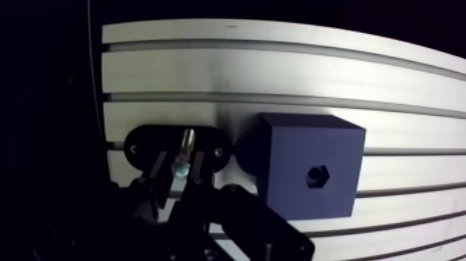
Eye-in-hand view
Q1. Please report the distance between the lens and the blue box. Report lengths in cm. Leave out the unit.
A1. 18.7

